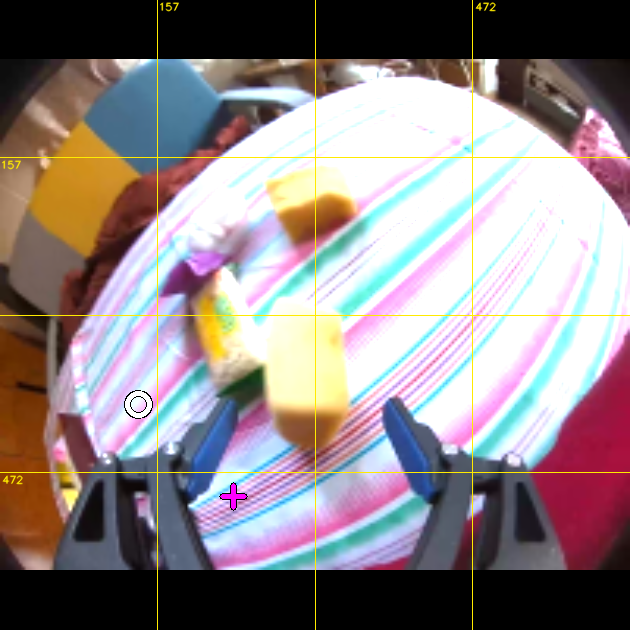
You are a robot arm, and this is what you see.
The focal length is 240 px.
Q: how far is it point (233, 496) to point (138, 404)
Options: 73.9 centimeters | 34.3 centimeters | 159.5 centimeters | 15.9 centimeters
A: 15.9 centimeters
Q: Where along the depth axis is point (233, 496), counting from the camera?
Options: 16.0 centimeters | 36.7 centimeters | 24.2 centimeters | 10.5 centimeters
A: 16.0 centimeters
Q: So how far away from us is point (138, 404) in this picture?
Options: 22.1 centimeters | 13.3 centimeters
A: 22.1 centimeters
